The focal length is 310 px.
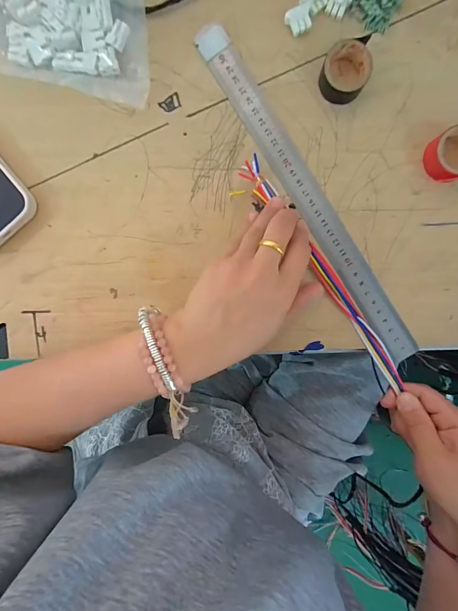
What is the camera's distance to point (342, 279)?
0.265 meters

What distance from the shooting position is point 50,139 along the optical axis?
0.860ft

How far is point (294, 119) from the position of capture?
9.97 inches

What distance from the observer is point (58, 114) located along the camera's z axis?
0.848 ft

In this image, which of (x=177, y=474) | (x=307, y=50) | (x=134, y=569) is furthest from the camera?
(x=307, y=50)

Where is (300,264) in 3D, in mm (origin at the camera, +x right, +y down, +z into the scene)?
(52, -30, 224)

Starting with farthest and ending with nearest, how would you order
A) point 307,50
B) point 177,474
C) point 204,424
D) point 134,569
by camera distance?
1. point 204,424
2. point 307,50
3. point 177,474
4. point 134,569

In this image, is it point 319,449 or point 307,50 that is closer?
point 307,50

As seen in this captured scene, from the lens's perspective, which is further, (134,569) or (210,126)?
(210,126)

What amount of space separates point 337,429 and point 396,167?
1.015 ft

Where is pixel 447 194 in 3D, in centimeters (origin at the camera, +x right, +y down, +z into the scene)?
(18.3, -9.3, 25.6)

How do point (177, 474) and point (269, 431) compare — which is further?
point (269, 431)

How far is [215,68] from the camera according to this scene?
0.251 meters

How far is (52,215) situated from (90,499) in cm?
22.3

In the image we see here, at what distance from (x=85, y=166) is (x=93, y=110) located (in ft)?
0.150

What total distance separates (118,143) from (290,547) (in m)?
0.354

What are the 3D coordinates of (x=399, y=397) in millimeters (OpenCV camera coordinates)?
(152, 82, 273)

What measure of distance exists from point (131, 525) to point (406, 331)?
0.830ft

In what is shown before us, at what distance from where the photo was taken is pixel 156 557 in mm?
172

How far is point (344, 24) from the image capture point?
24.5 centimetres

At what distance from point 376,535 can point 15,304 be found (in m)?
1.026

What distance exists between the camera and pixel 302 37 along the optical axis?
0.809 ft

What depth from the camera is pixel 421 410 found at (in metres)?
0.262
